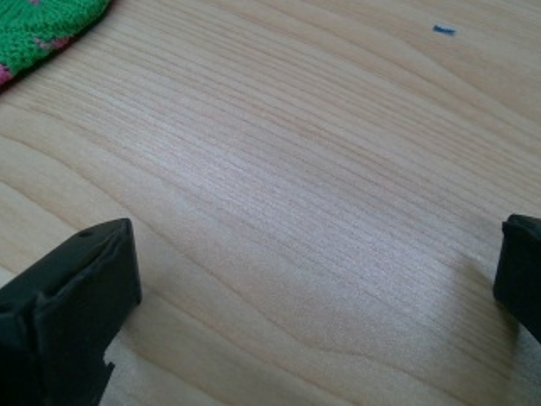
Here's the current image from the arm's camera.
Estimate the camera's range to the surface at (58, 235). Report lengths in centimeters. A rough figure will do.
Looks like 11 cm.

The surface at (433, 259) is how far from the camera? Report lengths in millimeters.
98 mm or so.

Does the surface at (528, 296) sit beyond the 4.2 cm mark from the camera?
Yes

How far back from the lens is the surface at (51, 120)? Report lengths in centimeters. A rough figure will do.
Close to 12 cm.

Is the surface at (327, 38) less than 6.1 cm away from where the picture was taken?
No

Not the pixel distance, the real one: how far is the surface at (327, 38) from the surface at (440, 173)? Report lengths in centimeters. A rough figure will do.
About 7 cm apart.

